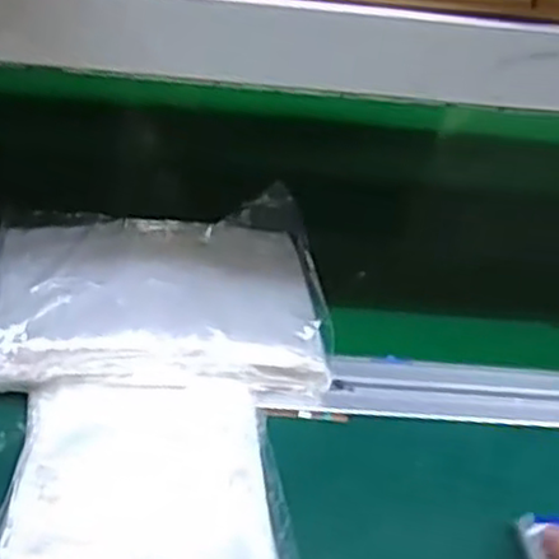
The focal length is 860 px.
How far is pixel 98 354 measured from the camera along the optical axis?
1.451 feet

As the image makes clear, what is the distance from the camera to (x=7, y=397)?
0.44m

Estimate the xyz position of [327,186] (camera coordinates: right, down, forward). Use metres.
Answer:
(0.051, -0.099, 0.927)

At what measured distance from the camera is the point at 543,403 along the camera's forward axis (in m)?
0.52

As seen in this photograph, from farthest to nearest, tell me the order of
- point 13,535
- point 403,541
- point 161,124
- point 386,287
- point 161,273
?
point 386,287
point 161,124
point 161,273
point 403,541
point 13,535

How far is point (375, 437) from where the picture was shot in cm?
47.9

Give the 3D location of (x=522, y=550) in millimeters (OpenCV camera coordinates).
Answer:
(116, 130, 426)

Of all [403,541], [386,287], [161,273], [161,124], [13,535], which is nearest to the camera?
[13,535]

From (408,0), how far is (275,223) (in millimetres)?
203

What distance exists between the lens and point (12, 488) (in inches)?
15.78

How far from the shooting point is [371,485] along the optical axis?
0.45m

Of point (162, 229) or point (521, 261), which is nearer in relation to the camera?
point (162, 229)

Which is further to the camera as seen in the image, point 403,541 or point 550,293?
point 550,293

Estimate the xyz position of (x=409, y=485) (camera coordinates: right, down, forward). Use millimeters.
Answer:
(67, 107, 456)

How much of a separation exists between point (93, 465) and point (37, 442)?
32 millimetres

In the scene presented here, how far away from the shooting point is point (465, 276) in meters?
0.94

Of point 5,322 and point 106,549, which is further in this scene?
point 5,322

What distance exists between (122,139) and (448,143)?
333 millimetres

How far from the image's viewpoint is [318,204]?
0.93m

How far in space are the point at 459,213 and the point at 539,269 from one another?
3.96 inches

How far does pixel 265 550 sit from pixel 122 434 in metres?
0.09

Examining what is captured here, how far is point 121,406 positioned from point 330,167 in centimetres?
52.6

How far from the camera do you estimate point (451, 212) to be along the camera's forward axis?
92.9 cm
